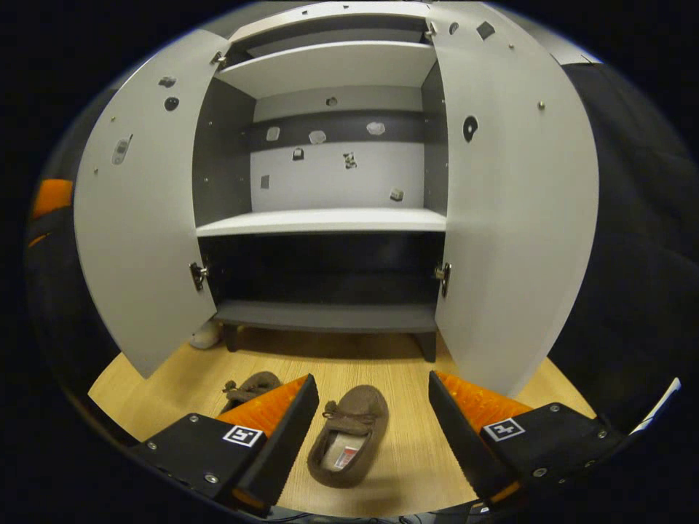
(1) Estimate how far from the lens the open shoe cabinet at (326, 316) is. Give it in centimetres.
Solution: 43.6 cm
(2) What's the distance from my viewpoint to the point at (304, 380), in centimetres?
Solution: 13.5 cm
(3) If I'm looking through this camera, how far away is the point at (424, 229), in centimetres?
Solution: 35.4 cm
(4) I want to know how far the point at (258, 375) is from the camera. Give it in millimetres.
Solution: 362 mm
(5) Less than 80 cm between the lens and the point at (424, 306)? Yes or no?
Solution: yes
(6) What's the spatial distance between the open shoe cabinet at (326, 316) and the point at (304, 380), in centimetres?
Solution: 30.3 cm
